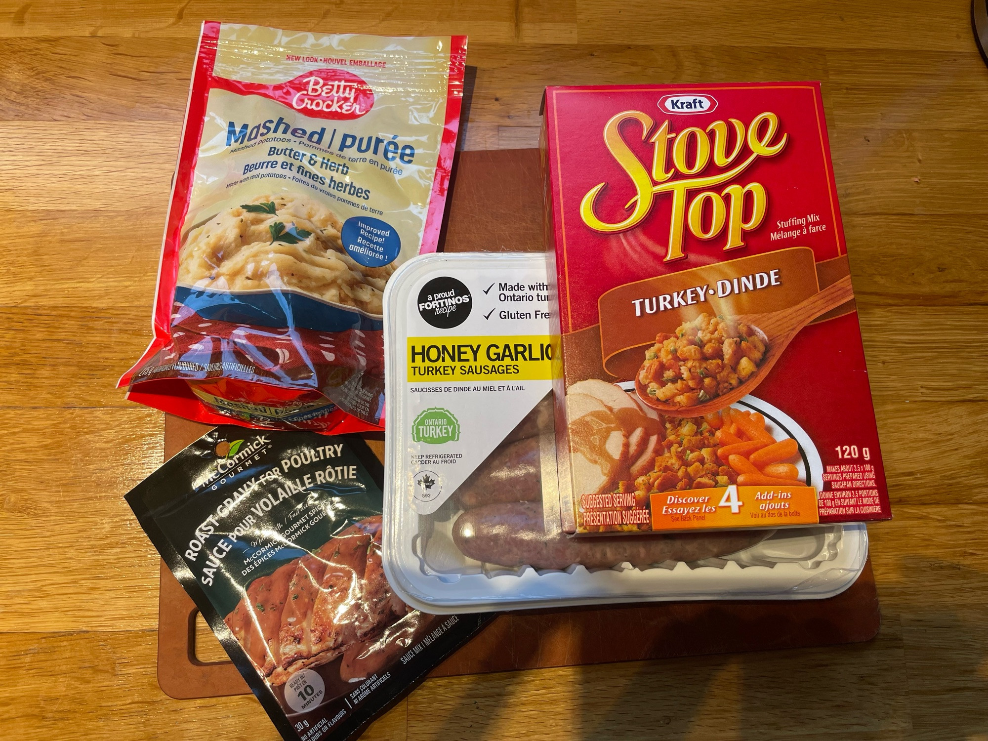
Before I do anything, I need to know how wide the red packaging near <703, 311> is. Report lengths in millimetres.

122

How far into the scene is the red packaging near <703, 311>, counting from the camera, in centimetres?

31.2

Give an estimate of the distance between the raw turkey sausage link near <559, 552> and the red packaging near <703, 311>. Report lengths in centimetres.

12.4

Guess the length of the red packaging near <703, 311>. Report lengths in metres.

0.185

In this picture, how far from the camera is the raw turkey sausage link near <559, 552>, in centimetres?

33.8

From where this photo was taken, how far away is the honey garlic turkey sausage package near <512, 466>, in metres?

0.351

